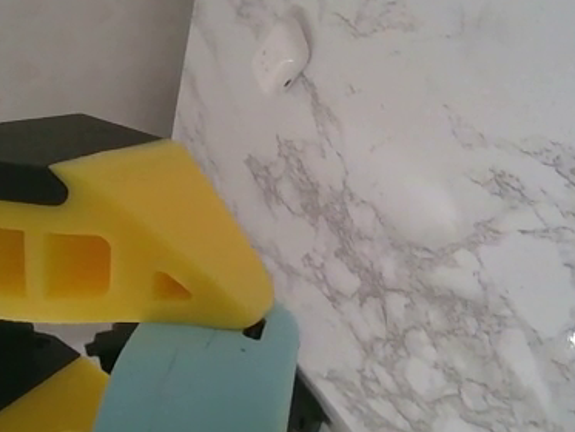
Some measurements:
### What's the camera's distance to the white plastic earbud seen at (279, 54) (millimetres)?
456 millimetres

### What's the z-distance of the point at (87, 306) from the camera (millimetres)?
89 millimetres

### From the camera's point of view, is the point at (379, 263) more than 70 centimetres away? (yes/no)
no

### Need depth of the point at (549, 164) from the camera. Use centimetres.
30.3 centimetres

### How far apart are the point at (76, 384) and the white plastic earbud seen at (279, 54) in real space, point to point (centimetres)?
35.9 centimetres

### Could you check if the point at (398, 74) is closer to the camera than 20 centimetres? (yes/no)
no

